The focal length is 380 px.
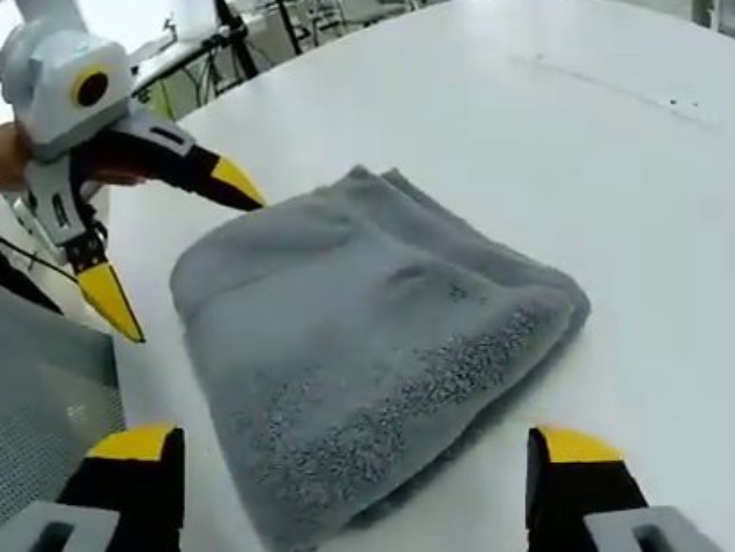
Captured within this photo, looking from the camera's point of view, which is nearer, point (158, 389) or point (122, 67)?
point (122, 67)

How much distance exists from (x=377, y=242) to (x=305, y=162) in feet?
0.66

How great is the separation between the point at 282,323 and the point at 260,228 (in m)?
0.08

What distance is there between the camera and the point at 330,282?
19.6cm

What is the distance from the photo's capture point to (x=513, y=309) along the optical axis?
0.457 feet

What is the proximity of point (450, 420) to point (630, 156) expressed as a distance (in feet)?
0.92

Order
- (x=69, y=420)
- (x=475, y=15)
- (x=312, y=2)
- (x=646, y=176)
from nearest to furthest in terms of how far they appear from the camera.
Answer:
(x=69, y=420) → (x=646, y=176) → (x=475, y=15) → (x=312, y=2)

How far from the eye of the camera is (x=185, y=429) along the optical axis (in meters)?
0.20

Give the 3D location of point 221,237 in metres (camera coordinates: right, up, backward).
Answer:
(-0.089, 0.023, -0.221)

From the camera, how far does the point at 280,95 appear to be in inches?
21.85

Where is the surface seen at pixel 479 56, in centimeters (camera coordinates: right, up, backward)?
(16.7, 31.5, -46.9)

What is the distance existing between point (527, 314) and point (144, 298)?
0.31 m

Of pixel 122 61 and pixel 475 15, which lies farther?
pixel 475 15

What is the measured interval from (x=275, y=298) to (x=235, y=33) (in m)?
0.90

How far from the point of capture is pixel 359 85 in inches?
19.29

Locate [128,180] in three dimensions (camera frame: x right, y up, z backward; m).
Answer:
(-0.176, 0.070, -0.235)

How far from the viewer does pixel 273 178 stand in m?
0.37

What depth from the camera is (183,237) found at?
13.71 inches

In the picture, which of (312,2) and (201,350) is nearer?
(201,350)

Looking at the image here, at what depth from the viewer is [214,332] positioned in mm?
179

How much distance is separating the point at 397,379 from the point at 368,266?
0.08 meters

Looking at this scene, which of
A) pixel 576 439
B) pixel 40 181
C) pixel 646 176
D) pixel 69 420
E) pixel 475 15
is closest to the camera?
pixel 576 439

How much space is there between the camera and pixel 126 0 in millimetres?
2817
